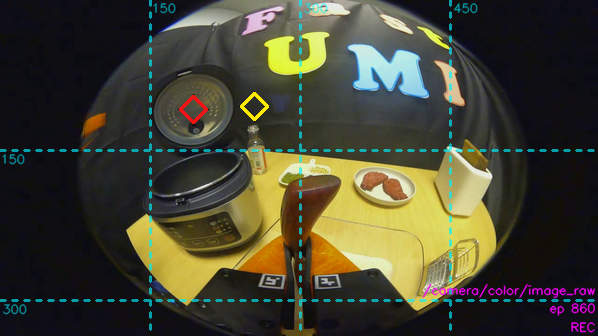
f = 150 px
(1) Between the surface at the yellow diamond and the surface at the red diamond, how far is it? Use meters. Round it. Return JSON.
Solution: {"value_m": 0.50}
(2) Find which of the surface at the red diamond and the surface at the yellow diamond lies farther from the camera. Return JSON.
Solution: {"value": "surface at the yellow diamond"}
